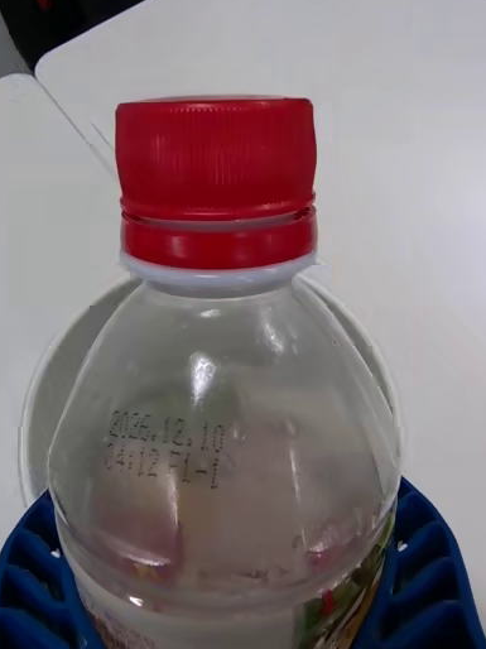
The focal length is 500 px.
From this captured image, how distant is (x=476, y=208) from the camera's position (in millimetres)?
572

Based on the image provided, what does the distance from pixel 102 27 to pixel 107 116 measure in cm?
17.4

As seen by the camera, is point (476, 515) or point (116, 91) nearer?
point (476, 515)

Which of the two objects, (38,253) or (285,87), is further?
(285,87)

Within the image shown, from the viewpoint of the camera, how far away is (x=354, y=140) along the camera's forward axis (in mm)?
612

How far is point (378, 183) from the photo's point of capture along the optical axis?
0.589 m

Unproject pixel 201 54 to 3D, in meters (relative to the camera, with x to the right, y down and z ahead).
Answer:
(-0.058, -0.374, 0.670)

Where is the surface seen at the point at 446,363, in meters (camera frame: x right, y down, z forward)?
(0.206, 0.039, 0.511)

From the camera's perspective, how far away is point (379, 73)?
2.142ft

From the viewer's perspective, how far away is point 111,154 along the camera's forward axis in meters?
0.614

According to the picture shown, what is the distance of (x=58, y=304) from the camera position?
0.540 meters

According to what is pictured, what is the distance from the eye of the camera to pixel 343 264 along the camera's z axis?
55.3 cm

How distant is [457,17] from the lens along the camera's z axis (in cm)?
68.9

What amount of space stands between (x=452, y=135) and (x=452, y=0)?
254 millimetres

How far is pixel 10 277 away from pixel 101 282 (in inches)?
4.17

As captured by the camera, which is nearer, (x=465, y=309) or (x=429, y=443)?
(x=429, y=443)

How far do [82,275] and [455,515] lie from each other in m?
0.447

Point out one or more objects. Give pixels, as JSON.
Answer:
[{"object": "red screw cap", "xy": [216, 183]}]
